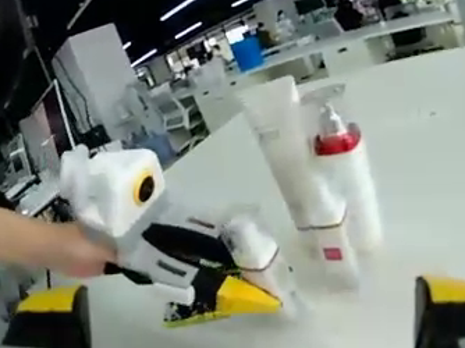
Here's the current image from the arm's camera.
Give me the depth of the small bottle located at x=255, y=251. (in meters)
approximately 0.191 meters
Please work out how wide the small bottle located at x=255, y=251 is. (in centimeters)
approximately 3.2 centimeters
